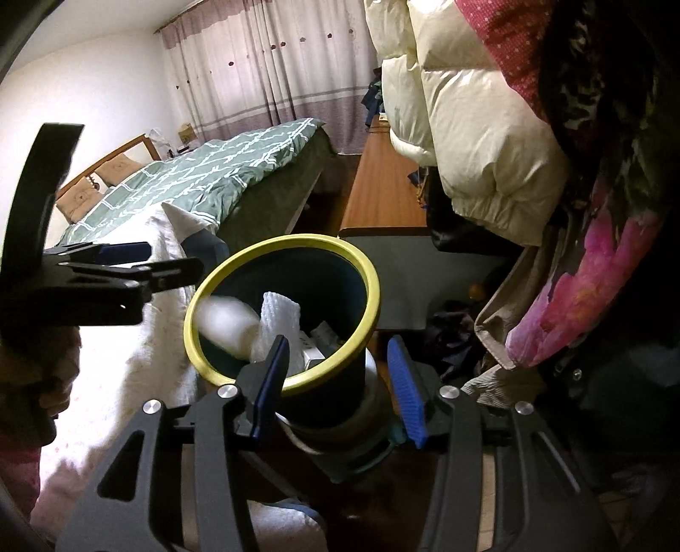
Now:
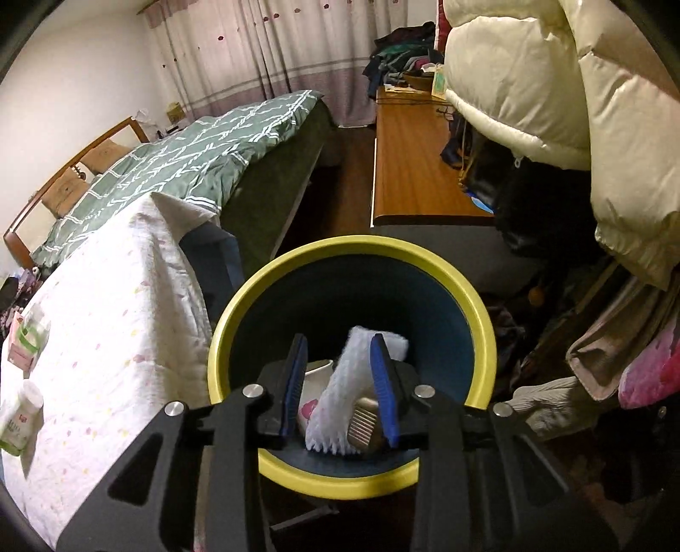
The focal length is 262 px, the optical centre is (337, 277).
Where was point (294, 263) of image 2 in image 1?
[252, 255]
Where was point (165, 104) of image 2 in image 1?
[177, 124]
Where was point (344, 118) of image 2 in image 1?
[345, 145]
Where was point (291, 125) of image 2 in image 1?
[289, 152]
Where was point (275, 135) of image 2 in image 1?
[273, 161]
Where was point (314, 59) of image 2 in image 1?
[318, 87]
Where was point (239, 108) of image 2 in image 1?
[246, 133]
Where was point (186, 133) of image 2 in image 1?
[195, 154]
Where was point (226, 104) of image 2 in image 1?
[235, 128]
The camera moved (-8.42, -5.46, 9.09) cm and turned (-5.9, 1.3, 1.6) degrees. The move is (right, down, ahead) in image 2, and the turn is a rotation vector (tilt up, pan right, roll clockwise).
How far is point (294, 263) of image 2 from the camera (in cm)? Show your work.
In image 1: (252, 255)
Lens distortion: small
With the camera's turn undone = (252, 255) rotated by (5.9, -1.3, -1.6) degrees = (243, 230)
Parallax in x = 243 - 294 = -51 px
Pixels from centre = 243 - 337 = -94 px
Depth = (focal length * move right - pixels from centre * move ahead) / parallax = (262 * (-8.42) - (-94) * 9.09) / (-51) = (-2206.04 - (-854.46)) / (-51) = -1351.58 / (-51) = 26.5 cm
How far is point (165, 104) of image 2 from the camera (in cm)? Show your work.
In image 1: (177, 124)
Lens distortion: too large to triangulate
Depth by eye ≈ 224.5 cm
